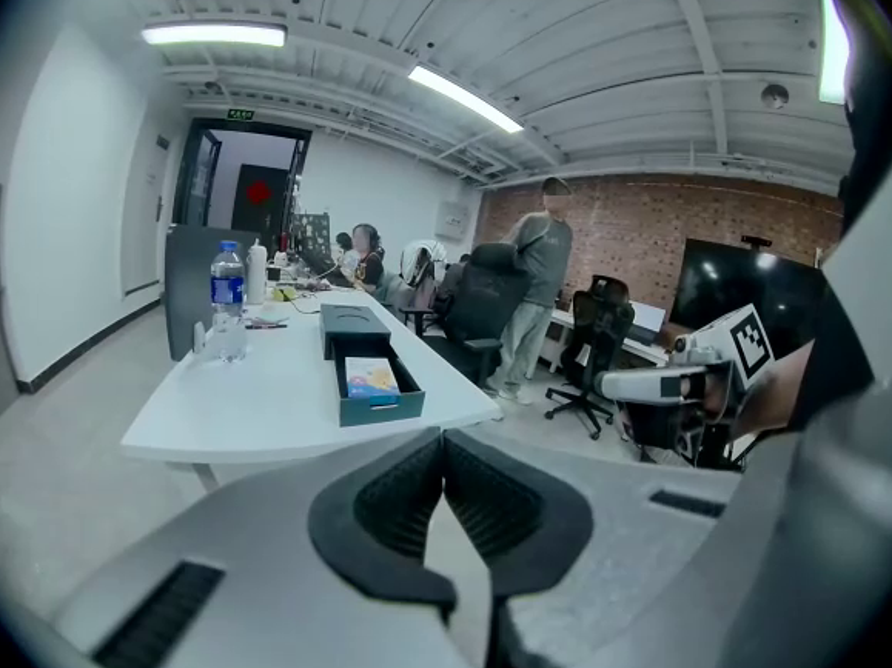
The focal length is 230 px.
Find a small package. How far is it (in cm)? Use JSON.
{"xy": [370, 377], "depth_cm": 40.2}
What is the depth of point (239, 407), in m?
0.27
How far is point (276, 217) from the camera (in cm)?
291.5
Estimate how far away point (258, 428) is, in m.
0.25
